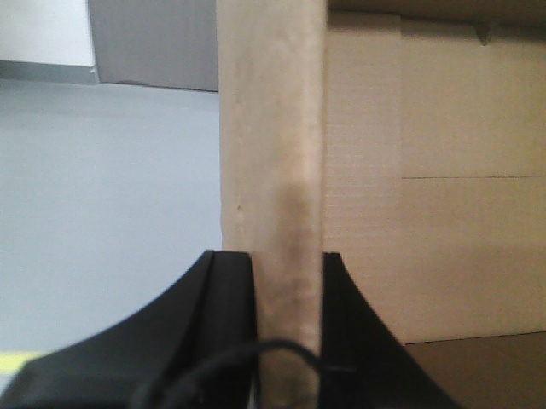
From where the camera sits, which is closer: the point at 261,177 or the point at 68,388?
the point at 68,388

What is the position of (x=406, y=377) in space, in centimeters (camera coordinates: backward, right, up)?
(-6.7, 2.3, -3.0)

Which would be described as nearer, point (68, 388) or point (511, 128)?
point (68, 388)

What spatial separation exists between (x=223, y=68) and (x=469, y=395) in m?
0.256

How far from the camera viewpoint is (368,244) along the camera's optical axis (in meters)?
0.327

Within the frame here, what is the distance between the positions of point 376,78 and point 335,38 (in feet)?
0.142

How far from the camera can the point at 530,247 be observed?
355 mm

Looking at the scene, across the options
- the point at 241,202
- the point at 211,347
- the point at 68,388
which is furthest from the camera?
the point at 241,202

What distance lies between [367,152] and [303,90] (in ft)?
0.815

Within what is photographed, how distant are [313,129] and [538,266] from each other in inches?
14.15

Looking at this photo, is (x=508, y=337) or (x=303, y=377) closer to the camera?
(x=303, y=377)

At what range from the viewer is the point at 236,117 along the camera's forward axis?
15.2 cm

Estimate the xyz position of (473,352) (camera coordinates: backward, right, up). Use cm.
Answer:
(-32.7, 16.2, -12.9)

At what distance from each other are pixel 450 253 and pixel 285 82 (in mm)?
297

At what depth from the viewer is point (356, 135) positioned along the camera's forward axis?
0.321m

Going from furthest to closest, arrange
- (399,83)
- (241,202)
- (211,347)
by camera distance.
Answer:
1. (399,83)
2. (241,202)
3. (211,347)

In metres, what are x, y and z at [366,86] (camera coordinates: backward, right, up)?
(-0.319, 0.078, 0.075)

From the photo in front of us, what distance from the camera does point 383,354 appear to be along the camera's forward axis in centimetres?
7.3

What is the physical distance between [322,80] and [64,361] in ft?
0.219

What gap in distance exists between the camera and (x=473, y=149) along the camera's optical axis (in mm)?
343

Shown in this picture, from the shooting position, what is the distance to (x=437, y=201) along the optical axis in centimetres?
33.6

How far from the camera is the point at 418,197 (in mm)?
334

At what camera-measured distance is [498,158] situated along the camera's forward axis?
34.8 cm
